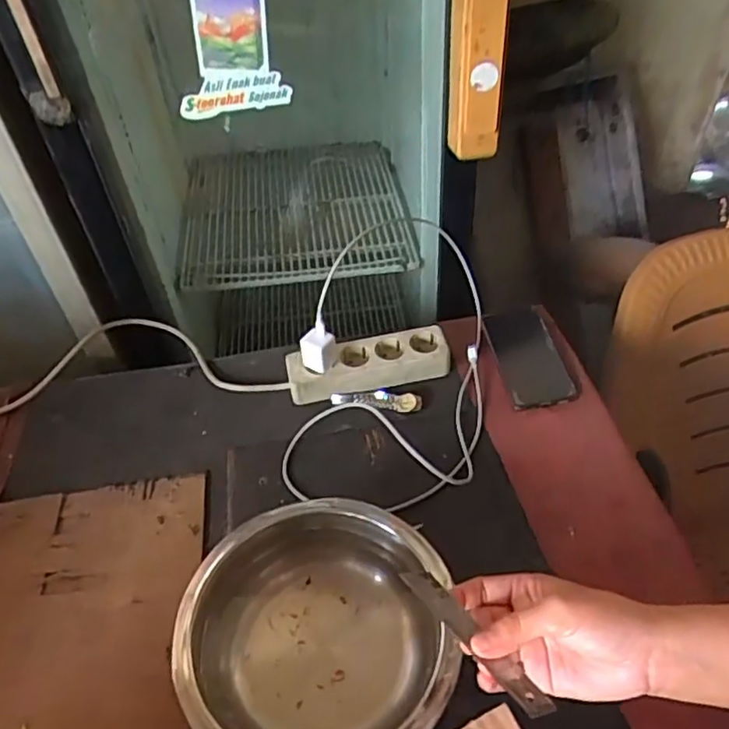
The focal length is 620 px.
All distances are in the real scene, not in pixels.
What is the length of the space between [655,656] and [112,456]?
0.616 metres

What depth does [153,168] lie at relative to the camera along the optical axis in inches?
41.99

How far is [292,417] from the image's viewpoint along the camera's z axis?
29.66 inches

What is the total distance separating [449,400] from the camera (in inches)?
29.96

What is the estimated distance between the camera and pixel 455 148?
707 mm

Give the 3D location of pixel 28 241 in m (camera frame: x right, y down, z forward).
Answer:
(-0.416, -0.153, 0.772)

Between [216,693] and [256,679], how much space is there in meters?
0.034

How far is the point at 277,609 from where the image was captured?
56.8 centimetres

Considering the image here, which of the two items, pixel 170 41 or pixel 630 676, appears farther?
pixel 170 41

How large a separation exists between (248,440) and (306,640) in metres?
0.251

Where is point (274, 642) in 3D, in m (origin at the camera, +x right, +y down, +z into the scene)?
(-0.079, 0.245, 0.548)

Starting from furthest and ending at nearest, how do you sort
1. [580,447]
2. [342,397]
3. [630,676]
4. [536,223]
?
[536,223], [342,397], [580,447], [630,676]

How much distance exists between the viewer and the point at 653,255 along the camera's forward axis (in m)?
0.951

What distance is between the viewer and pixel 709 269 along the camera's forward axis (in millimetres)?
982

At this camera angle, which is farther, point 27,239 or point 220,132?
point 220,132

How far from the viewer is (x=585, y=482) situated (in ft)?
2.159

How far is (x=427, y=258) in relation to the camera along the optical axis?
1.023 meters

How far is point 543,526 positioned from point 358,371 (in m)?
0.277

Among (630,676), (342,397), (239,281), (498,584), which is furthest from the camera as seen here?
(239,281)

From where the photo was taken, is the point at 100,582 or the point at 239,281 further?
the point at 239,281

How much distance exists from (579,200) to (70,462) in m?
1.210

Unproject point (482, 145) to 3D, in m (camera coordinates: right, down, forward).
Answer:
(0.134, -0.249, 0.708)

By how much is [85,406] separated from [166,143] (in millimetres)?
582
